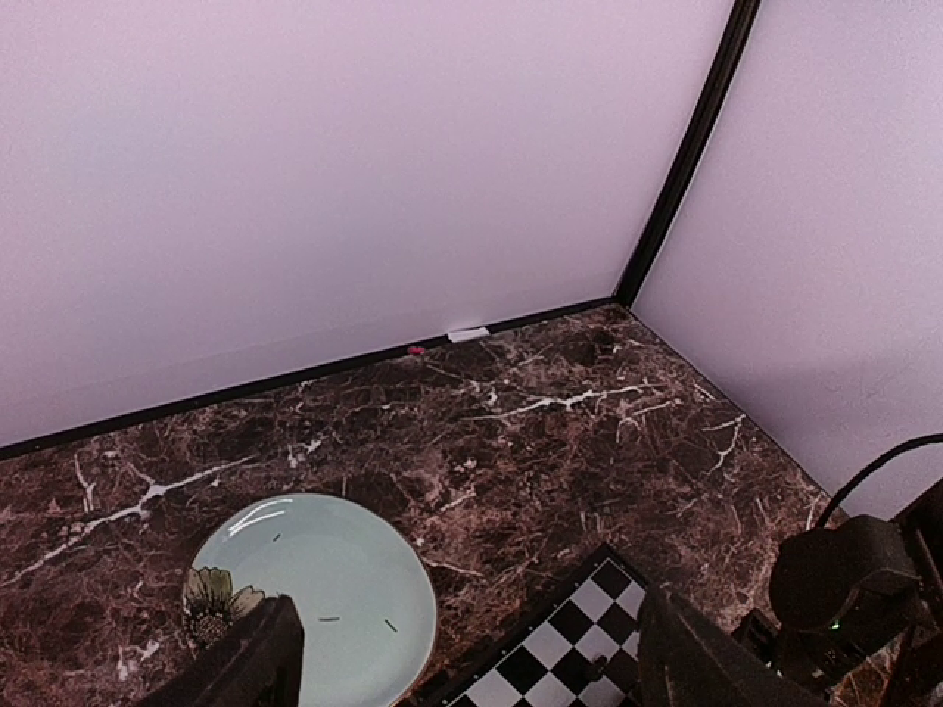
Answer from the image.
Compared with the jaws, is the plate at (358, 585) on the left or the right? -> The plate at (358, 585)? left.
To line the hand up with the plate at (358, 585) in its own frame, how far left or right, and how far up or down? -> Move 0.083 m left and 0.231 m down.
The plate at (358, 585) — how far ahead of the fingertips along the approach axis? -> Approximately 0.202 m.
